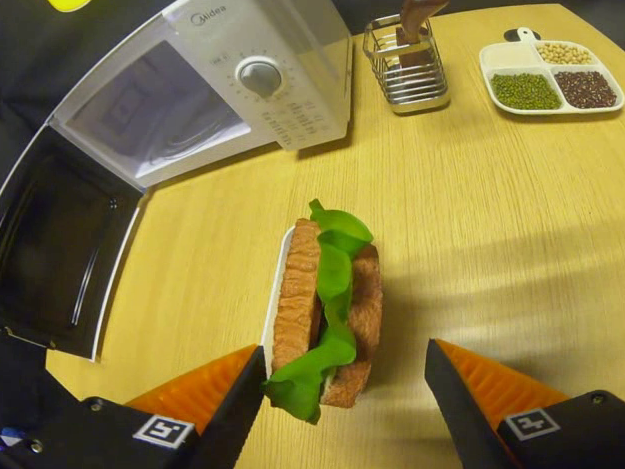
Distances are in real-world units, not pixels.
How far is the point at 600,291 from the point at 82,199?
0.671 metres

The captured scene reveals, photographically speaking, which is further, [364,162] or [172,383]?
[364,162]

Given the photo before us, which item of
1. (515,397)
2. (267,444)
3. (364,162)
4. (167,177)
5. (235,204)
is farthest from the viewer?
(167,177)

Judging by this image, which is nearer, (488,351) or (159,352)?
(488,351)

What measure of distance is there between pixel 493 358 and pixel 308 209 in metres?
0.247

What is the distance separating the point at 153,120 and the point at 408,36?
43.8 centimetres

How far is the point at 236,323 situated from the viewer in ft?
1.065

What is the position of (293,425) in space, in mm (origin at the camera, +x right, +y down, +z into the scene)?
(-21, 197, 244)

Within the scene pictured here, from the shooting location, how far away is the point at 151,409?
0.085 metres

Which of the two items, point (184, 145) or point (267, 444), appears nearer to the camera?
point (267, 444)

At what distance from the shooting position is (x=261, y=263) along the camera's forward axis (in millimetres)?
346

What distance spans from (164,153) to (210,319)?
0.332 metres

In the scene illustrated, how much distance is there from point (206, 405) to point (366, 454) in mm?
192

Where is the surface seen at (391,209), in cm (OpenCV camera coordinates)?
(7.5, -2.7, 30.1)

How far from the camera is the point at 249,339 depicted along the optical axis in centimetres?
30.8

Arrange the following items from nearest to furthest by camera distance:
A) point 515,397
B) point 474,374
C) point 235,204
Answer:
point 515,397
point 474,374
point 235,204

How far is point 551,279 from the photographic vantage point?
19.9 centimetres

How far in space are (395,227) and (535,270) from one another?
13.4 cm

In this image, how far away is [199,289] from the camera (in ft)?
1.226

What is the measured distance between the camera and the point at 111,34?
476 millimetres

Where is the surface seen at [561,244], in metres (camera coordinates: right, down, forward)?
(0.201, 0.014, 0.205)

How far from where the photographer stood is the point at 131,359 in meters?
0.379

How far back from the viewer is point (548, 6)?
12.02 inches
